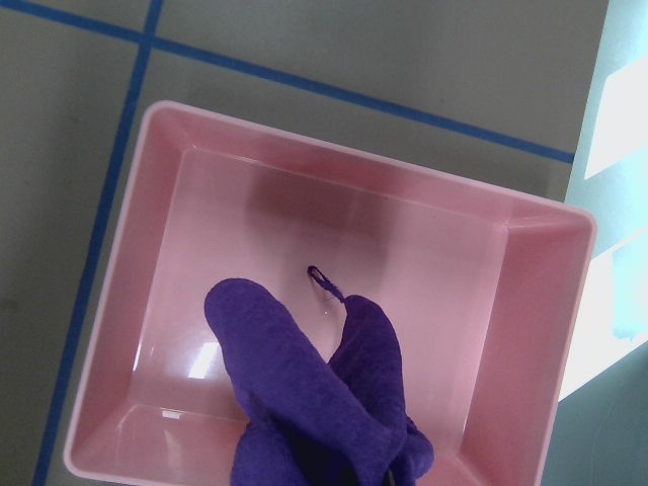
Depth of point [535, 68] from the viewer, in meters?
0.437 m
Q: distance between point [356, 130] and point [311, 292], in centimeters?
14.8 cm
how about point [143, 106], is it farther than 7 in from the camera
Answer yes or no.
yes
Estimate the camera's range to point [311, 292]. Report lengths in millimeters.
409 mm
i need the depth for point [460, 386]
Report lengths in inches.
16.9 in
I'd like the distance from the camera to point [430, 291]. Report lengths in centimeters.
42.4 cm
